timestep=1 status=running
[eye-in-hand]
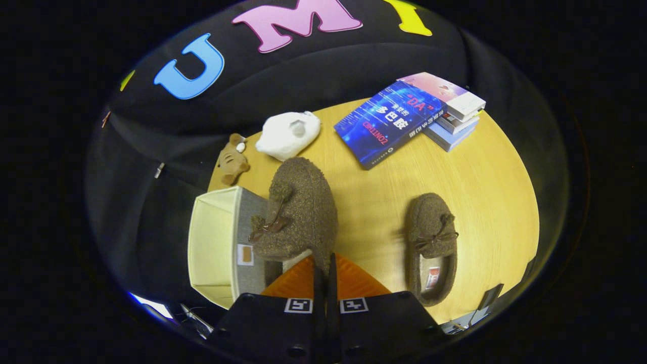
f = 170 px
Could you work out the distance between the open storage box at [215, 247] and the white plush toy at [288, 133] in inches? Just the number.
15.6
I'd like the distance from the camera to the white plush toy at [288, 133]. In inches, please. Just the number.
15.9
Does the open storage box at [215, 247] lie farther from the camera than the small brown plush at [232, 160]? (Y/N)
N
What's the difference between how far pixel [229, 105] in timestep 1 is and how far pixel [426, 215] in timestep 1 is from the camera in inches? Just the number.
12.0
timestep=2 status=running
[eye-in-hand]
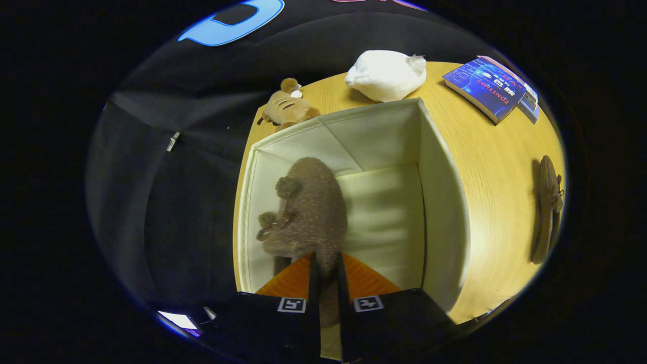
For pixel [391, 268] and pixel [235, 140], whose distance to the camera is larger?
pixel [235, 140]
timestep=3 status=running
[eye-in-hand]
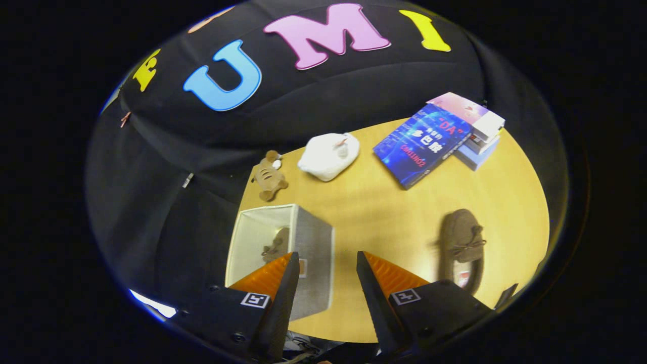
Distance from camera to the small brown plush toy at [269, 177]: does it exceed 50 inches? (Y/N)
N
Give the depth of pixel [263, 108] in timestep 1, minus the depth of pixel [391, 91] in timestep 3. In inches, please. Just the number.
3.1
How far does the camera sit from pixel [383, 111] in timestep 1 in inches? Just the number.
14.3
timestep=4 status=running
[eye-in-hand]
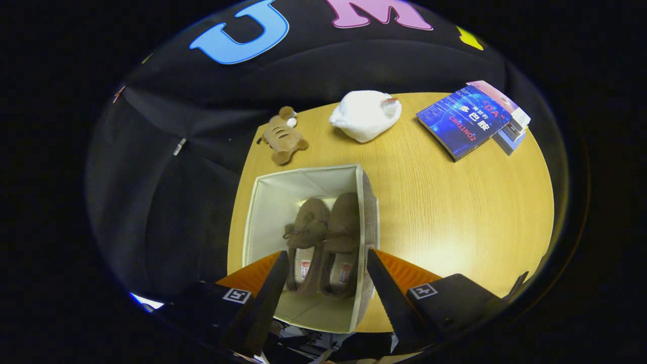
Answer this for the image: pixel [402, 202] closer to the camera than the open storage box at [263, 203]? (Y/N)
N
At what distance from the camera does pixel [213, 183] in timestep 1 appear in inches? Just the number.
25.3
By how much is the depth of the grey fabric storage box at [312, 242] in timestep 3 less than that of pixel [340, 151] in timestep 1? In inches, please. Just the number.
4.8
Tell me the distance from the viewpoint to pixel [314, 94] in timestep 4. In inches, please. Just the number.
22.2
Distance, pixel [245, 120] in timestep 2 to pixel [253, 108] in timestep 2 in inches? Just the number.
4.0
